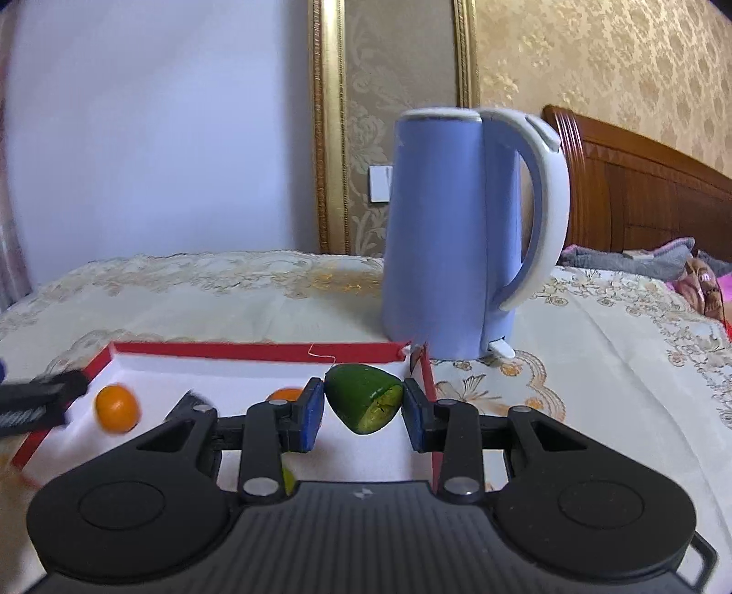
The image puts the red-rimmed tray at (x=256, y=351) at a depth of 0.292 m.
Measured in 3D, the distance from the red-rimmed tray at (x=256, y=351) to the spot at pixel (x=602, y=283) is 0.543 m.
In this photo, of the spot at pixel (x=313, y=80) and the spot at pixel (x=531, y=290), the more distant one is the spot at pixel (x=313, y=80).
